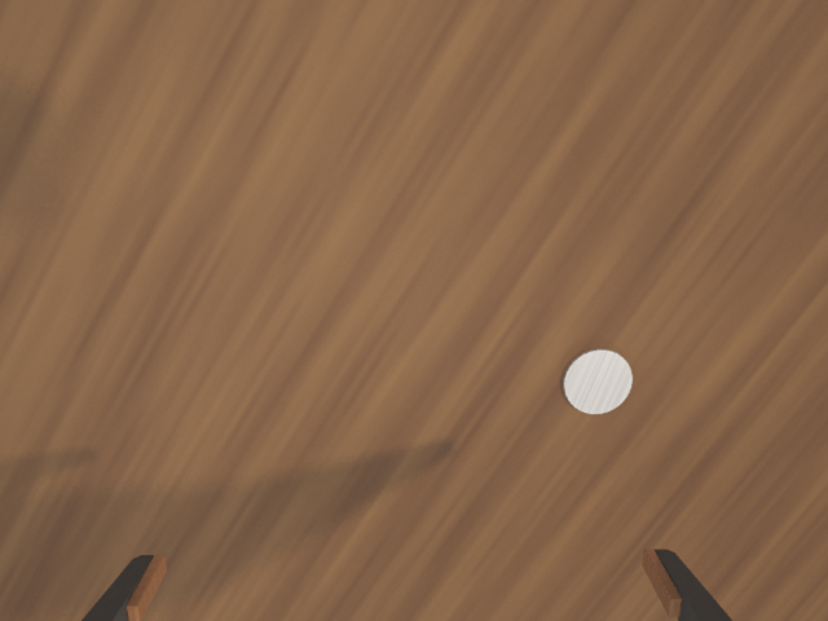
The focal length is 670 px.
[request] you're the gripper. is the coin less than 6 centimetres from your fingertips?
[reply] no
[request] How far is it, along the gripper's heading, from the fingertips to pixel x=300, y=254, in centimetres?
[reply] approximately 7.6 centimetres
[request] How far away along the pointing direction is pixel x=161, y=287 from the gripper fingertips, in centimetres?
[reply] approximately 7.4 centimetres
[request] offset fingertips→pixel x=196, y=219, gripper frame, all three axes
Use centimetres.
[reply] left: 6.1 centimetres, up: 6.2 centimetres, forward: 7.5 centimetres
[request] Up-down offset from the TCP line to pixel x=161, y=287, per the wrist camera, in centimetres?
[reply] up: 4.1 centimetres
[request] Based on this wrist cam shot, is pixel x=161, y=287 left of where the TCP is now?
[reply] yes
